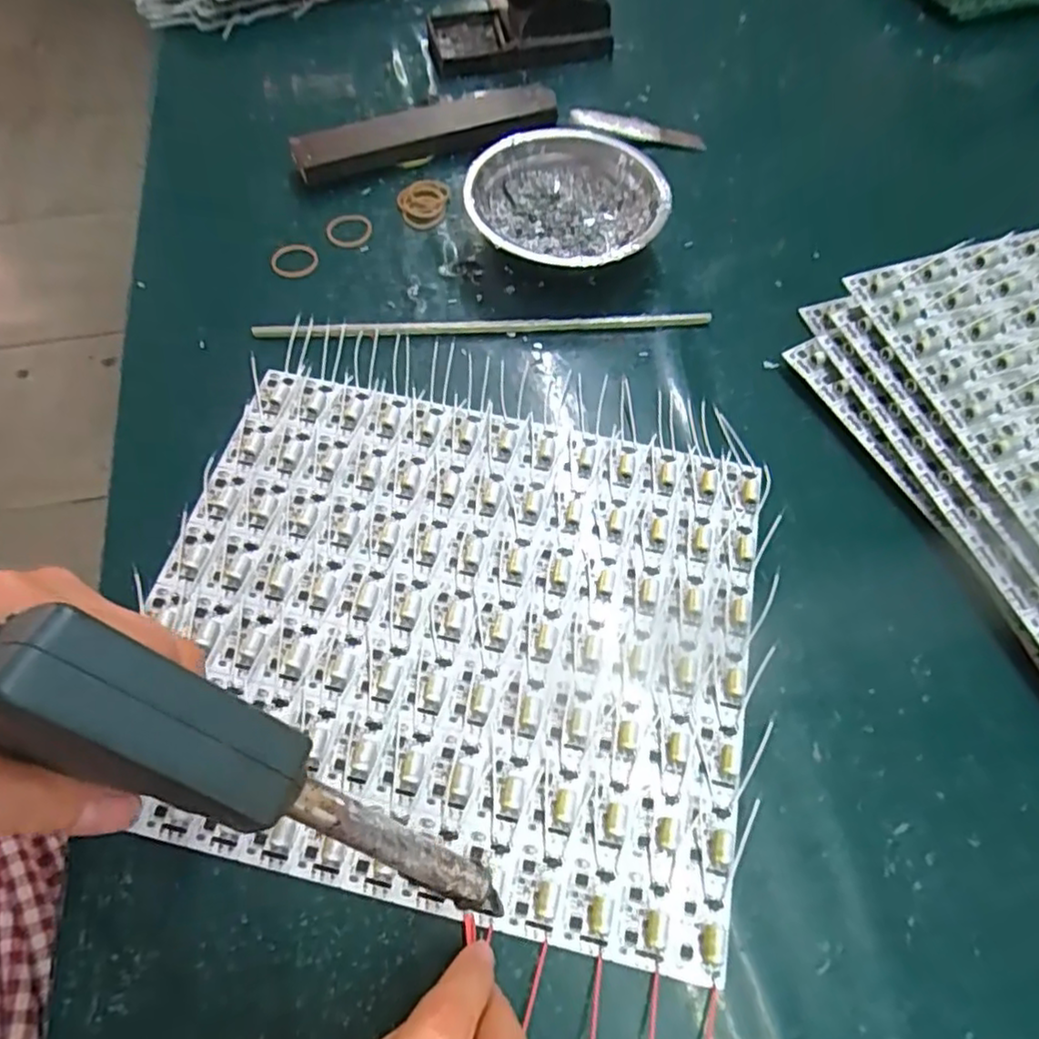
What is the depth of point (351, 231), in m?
0.439
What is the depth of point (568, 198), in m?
0.398
